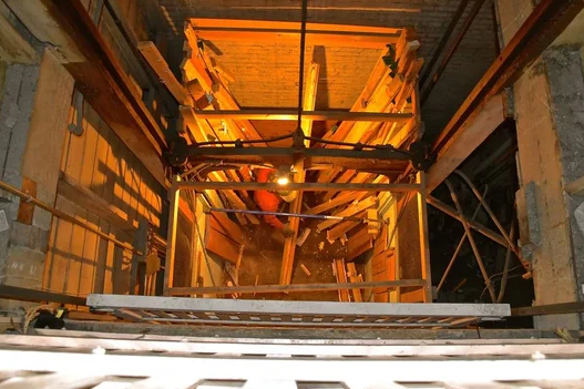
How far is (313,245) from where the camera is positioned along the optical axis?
870 cm

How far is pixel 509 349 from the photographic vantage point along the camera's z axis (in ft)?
6.00

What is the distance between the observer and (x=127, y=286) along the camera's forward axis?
17.0ft

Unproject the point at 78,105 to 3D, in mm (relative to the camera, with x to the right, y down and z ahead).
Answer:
(-1834, -761, 3735)

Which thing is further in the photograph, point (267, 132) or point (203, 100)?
point (267, 132)

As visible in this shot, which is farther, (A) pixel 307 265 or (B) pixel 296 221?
(A) pixel 307 265

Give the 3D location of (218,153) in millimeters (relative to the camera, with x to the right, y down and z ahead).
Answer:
(-868, -487, 5166)

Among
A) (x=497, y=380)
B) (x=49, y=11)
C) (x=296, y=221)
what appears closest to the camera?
(x=497, y=380)

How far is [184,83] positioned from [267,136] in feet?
10.2

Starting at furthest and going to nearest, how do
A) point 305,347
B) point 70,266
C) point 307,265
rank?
point 307,265 → point 70,266 → point 305,347

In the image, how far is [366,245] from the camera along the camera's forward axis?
7983 millimetres

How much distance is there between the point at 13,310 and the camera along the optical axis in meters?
2.69

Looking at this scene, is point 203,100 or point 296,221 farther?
point 296,221

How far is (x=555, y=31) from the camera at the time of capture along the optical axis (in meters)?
3.08

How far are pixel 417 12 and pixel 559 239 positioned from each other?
3.47m

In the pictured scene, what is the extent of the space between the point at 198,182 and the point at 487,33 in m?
4.05

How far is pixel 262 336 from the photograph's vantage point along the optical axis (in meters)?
2.80

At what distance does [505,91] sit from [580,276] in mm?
1700

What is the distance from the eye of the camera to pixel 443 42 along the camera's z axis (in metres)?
5.42

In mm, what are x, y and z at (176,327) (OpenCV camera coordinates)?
(-778, 897, 2942)

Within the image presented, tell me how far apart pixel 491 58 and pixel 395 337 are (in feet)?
15.1

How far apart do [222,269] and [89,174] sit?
4.26 metres

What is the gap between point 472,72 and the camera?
6.22 meters
